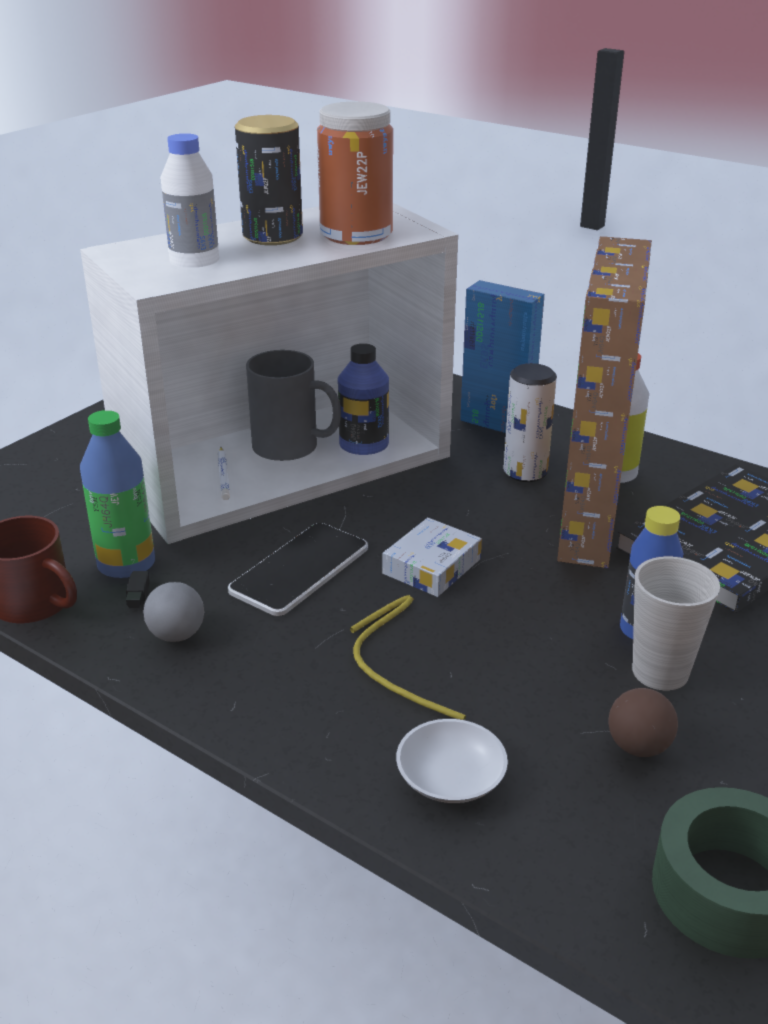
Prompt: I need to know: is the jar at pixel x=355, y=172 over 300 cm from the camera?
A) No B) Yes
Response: A) No

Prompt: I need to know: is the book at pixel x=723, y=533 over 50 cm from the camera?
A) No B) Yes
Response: B) Yes

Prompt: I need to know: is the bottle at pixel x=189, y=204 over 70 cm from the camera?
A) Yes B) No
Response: A) Yes

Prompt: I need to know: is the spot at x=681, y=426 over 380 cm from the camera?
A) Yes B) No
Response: B) No

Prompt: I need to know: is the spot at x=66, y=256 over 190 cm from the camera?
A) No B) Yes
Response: B) Yes

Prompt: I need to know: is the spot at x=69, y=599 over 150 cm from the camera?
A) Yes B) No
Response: B) No

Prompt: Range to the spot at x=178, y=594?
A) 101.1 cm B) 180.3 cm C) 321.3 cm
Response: A) 101.1 cm

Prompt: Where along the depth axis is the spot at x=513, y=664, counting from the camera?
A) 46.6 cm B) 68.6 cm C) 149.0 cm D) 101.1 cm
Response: D) 101.1 cm

